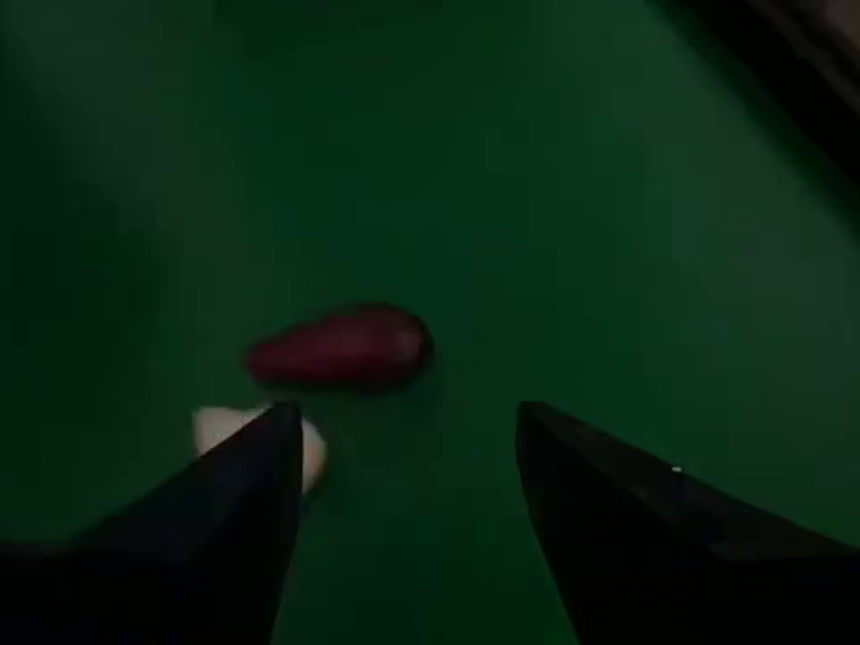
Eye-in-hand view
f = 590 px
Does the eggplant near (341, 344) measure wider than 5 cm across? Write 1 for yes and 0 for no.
0

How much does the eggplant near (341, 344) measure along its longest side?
Approximately 5.9 cm.

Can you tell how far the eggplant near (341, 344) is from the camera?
Approximately 17.4 cm.

